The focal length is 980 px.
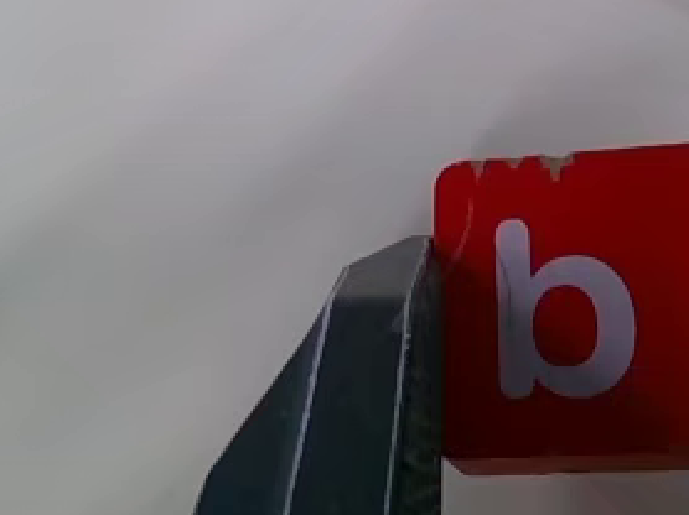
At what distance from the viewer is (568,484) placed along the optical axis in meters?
0.10

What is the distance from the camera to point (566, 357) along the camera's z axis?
9.2cm

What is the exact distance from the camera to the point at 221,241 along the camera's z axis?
0.13 meters

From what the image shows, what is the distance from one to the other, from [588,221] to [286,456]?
43 mm

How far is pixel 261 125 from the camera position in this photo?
0.13 metres

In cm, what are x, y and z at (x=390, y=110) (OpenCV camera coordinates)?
(0.6, -2.0, 13.2)

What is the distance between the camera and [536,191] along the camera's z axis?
98 millimetres

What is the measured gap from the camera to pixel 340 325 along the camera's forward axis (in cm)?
7.8

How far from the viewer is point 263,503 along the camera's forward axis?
2.59 inches

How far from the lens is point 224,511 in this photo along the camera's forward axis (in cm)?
6.6

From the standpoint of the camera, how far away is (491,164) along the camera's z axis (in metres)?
0.10

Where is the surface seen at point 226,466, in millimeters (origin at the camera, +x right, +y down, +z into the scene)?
(-8, 14, 69)

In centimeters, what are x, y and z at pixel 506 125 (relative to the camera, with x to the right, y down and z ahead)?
(2.2, -1.8, 12.8)
